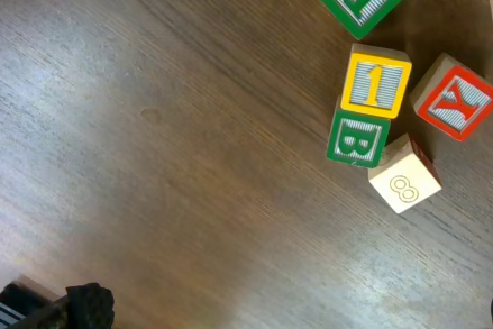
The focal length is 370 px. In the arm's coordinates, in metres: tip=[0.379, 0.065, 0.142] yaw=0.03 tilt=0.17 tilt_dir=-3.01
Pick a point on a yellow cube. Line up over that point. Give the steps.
Yellow cube: at (379, 65)
Going straight down, the gripper lands at: (327, 135)
Offset right in the image ~ 0.024 m
Offset up in the image ~ 0.038 m
Image right, in the arm's axes = (cos(yaw), sin(yaw)) = (cos(0.03), sin(0.03)) = (1.000, 0.030)
Image up, in the arm's axes = (-sin(yaw), cos(yaw)) = (-0.030, 1.000)
Move = offset right * image right + offset up * image up = 0.024 * (1.000, 0.030) + 0.038 * (-0.030, 1.000) = (0.023, 0.039) m
New position = tip + move = (0.379, 0.065) + (0.023, 0.039) = (0.402, 0.104) m
Length of the move = sqrt(0.023**2 + 0.039**2) = 0.045 m
Lined up to begin with (within 0.02 m)? 0.045 >= 0.02, so no
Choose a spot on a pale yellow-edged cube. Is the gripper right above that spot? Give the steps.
Pale yellow-edged cube: at (404, 180)
Going straight down, the gripper lands at: (327, 135)
Offset right in the image ~ 0.045 m
Offset up in the image ~ -0.024 m
Image right, in the arm's axes = (cos(yaw), sin(yaw)) = (cos(0.03), sin(0.03)) = (1.000, 0.030)
Image up, in the arm's axes = (-sin(yaw), cos(yaw)) = (-0.030, 1.000)
Move = offset right * image right + offset up * image up = 0.045 * (1.000, 0.030) + (-0.024) * (-0.030, 1.000) = (0.046, -0.023) m
New position = tip + move = (0.379, 0.065) + (0.046, -0.023) = (0.425, 0.042) m
Length of the move = sqrt(0.046**2 + (-0.023)**2) = 0.051 m
Lined up (within 0.02 m)? 0.051 >= 0.02, so no
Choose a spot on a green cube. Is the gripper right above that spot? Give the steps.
Green cube: at (359, 129)
Going straight down, the gripper lands at: (327, 135)
Offset right in the image ~ 0.017 m
Offset up in the image ~ 0.004 m
Image right, in the arm's axes = (cos(yaw), sin(yaw)) = (cos(0.03), sin(0.03)) = (1.000, 0.030)
Image up, in the arm's axes = (-sin(yaw), cos(yaw)) = (-0.030, 1.000)
Move = offset right * image right + offset up * image up = 0.017 * (1.000, 0.030) + 0.004 * (-0.030, 1.000) = (0.017, 0.005) m
New position = tip + move = (0.379, 0.065) + (0.017, 0.005) = (0.396, 0.070) m
Length of the move = sqrt(0.017**2 + 0.005**2) = 0.018 m
Lined up (within 0.02 m)? 0.018 < 0.02, so yes
